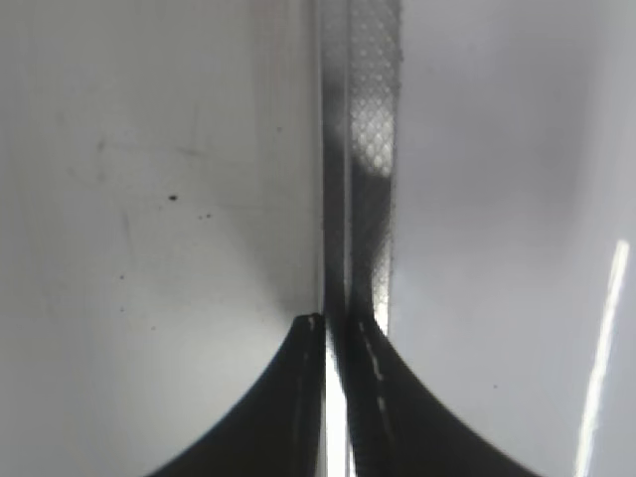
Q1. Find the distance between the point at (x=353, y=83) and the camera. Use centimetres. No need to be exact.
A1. 11 centimetres

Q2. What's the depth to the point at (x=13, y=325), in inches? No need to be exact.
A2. 5 inches

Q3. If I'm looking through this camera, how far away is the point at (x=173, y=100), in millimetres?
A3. 114 millimetres

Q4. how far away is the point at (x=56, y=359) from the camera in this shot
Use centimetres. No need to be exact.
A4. 14 centimetres

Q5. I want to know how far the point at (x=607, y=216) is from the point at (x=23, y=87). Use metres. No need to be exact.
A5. 0.15 metres

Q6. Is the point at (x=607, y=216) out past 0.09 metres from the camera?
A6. yes

